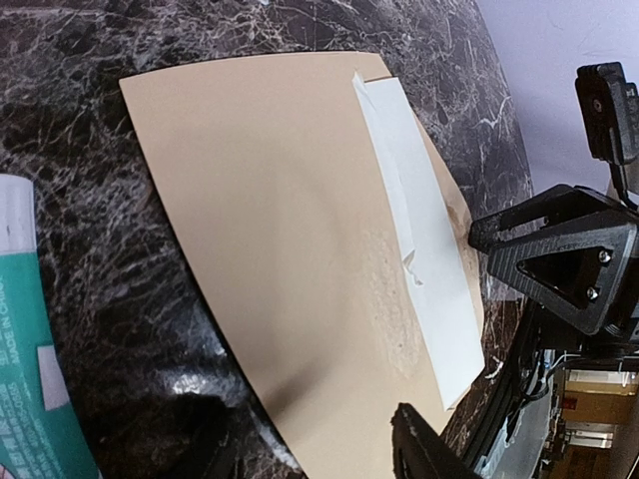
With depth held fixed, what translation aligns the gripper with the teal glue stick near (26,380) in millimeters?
53mm left, 46mm up
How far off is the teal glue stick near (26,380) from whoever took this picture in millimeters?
43mm
